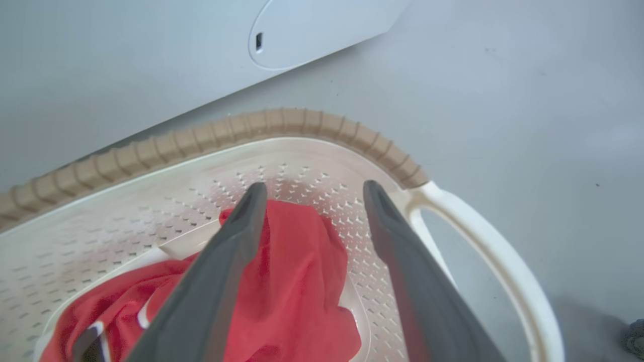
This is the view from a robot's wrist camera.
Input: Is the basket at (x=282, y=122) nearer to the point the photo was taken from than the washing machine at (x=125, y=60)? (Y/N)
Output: Y
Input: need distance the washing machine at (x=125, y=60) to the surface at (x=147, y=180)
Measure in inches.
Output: As the crow flies, the washing machine at (x=125, y=60) to the surface at (x=147, y=180) is 2.9 inches.
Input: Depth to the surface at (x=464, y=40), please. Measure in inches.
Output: The z-distance from the camera to the surface at (x=464, y=40) is 13.0 inches.
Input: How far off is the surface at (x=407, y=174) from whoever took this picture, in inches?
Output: The surface at (x=407, y=174) has a depth from the camera of 4.7 inches.
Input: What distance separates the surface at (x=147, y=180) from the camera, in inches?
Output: In camera coordinates, the surface at (x=147, y=180) has a depth of 4.3 inches.
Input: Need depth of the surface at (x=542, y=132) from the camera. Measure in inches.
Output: In camera coordinates, the surface at (x=542, y=132) has a depth of 13.0 inches.
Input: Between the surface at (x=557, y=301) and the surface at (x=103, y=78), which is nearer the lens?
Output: Between the surface at (x=103, y=78) and the surface at (x=557, y=301), the one closer to the camera is the surface at (x=103, y=78).
